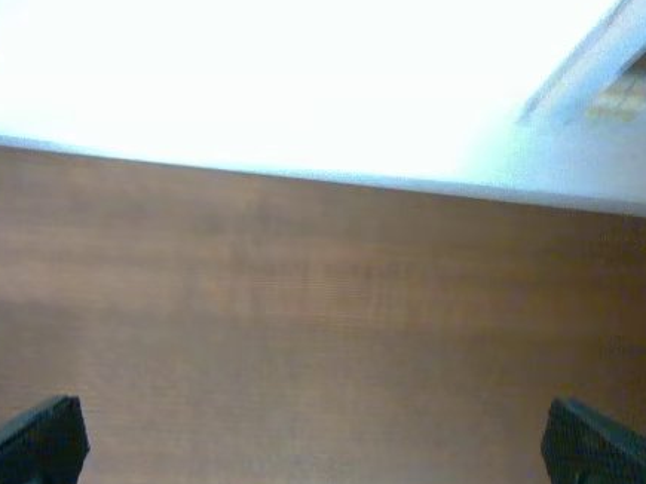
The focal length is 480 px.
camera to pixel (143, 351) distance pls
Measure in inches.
15.8 in
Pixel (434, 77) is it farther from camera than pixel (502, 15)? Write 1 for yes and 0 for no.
1
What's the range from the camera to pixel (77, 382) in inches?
15.1 in
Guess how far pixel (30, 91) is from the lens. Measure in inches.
15.6 in
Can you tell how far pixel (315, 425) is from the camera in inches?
15.9 in
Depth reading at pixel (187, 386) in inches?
15.7 in
